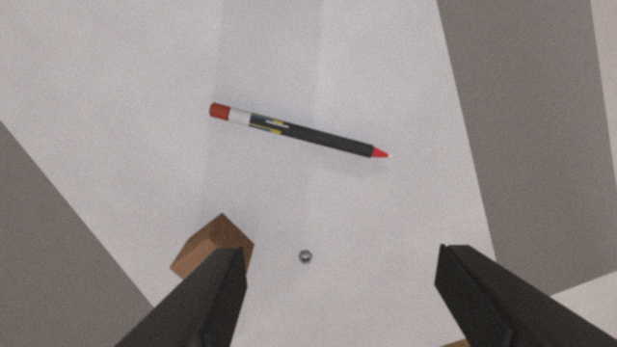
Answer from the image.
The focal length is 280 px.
distant one of the point at (291, 60), the nut seen at (308, 259)	the nut seen at (308, 259)
the pen seen at (295, 131) camera depth	7.2 inches
depth at the block seen at (207, 242)	7.1 inches
depth to the point at (354, 52)	7.0 inches
the point at (201, 137) depth from viewpoint	7.6 inches
distance from camera to the point at (551, 96)	7.5 inches
the point at (364, 26) camera distance	6.8 inches
the point at (527, 73) depth value	7.3 inches
